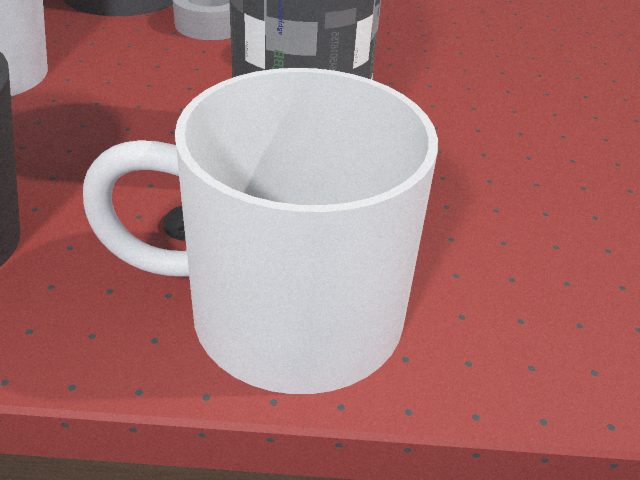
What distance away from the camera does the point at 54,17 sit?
470mm

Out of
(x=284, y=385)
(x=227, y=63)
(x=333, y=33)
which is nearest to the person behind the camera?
(x=284, y=385)

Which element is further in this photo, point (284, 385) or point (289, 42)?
point (289, 42)

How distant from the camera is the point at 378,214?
201mm

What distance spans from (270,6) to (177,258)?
106 millimetres

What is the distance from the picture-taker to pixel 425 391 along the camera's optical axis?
0.828 feet

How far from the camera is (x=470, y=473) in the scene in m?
0.248

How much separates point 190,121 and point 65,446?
0.126 meters

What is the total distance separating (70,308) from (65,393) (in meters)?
0.041

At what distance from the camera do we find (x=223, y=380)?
0.825ft

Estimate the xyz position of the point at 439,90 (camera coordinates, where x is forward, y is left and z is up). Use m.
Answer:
(0.422, -0.073, 0.091)

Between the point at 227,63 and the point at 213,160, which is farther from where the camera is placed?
the point at 227,63

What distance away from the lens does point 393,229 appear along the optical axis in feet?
0.690

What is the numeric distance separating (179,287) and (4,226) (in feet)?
0.243

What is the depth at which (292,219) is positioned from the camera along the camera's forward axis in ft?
0.640

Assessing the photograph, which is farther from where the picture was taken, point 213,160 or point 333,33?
point 333,33

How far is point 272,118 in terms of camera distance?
265 mm

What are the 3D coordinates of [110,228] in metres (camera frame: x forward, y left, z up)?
(0.252, 0.076, 0.004)

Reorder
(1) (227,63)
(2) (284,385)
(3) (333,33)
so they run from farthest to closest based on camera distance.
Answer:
(1) (227,63), (3) (333,33), (2) (284,385)

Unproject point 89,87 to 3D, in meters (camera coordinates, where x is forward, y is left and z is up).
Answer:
(0.403, 0.134, 0.089)

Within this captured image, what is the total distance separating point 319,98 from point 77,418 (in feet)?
0.471

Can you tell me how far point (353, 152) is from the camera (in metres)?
0.272

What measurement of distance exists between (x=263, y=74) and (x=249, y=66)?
0.051 metres
